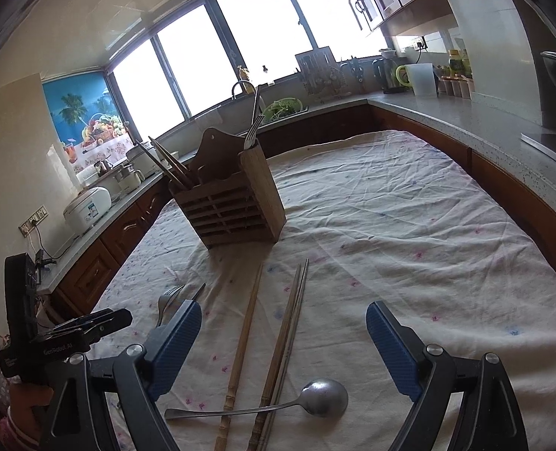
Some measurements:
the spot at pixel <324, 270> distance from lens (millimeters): 257
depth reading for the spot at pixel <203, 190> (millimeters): 322
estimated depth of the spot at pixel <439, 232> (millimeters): 226
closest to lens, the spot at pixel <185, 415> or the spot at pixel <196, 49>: spot at pixel <185, 415>
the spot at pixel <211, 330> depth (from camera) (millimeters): 238
